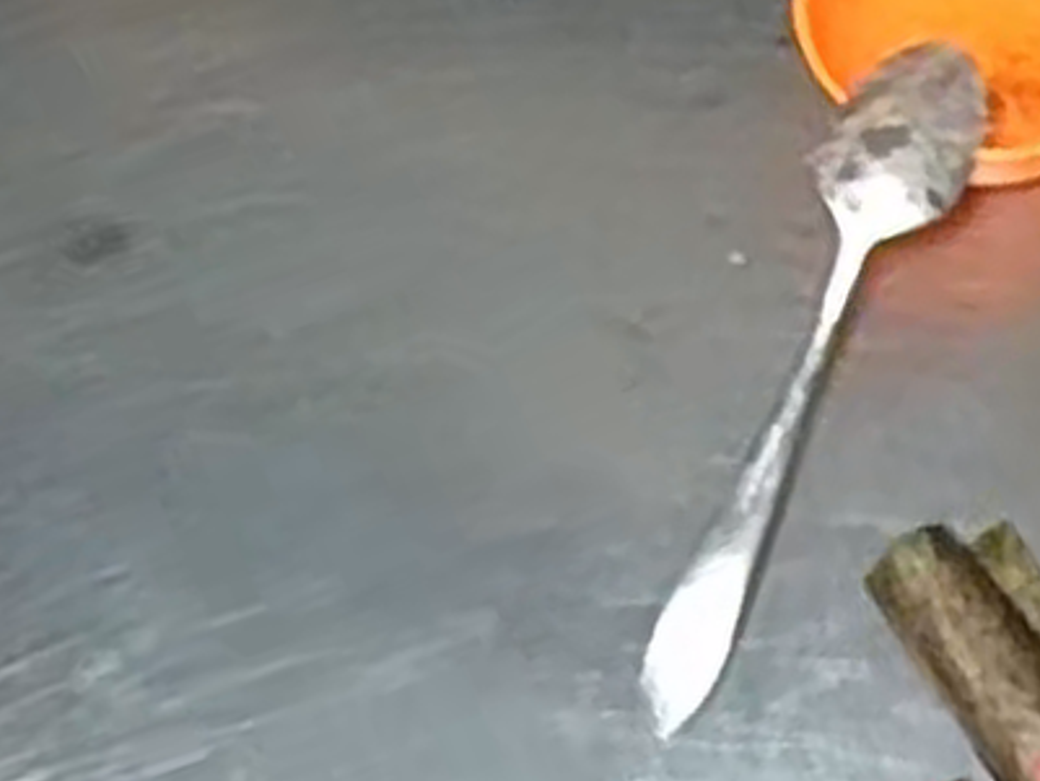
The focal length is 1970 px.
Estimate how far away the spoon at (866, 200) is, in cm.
51.8
